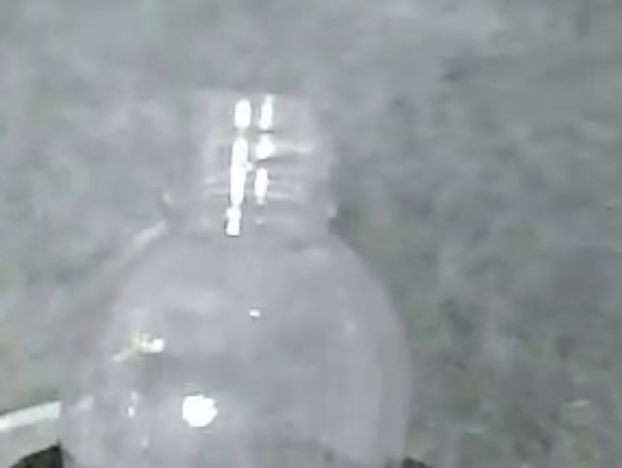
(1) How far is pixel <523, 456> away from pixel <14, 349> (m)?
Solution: Looks like 0.115 metres.
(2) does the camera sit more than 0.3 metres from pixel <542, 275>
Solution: no
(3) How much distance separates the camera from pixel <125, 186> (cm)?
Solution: 22.2 centimetres.
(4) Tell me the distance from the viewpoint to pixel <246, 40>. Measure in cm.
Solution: About 23.2 centimetres from the camera.
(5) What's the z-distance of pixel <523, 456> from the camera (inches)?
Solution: It's about 8.5 inches away.
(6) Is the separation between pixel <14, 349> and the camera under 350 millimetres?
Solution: yes
